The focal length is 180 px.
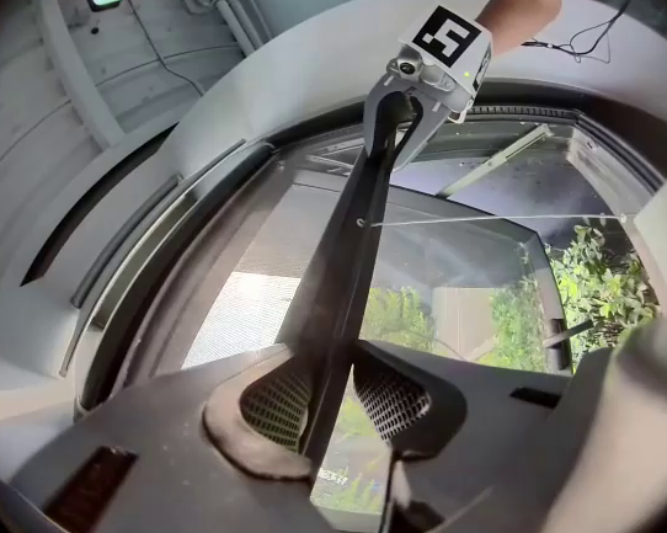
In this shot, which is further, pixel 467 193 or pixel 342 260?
pixel 467 193

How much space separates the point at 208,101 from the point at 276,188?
39.9 centimetres

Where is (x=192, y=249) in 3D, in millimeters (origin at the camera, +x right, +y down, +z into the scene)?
(-249, -26, 284)

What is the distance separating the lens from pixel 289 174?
1.588 ft

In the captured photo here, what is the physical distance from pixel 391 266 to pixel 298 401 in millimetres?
327

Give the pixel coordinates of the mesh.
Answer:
(235, 323)

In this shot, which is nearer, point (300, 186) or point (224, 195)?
point (224, 195)

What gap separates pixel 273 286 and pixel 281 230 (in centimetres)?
13.8

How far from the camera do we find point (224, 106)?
402mm

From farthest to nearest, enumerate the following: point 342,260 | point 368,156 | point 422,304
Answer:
point 422,304 → point 368,156 → point 342,260

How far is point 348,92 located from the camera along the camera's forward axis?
32.5 centimetres

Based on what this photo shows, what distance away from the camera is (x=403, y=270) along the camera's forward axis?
0.369 metres

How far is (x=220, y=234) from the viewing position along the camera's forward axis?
32.8 cm

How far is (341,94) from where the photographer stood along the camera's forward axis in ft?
1.088

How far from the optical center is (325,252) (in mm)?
127

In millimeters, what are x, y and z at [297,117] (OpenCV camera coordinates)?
(-101, -400, 407)

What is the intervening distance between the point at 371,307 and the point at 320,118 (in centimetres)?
45.3

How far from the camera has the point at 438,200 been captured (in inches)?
16.62
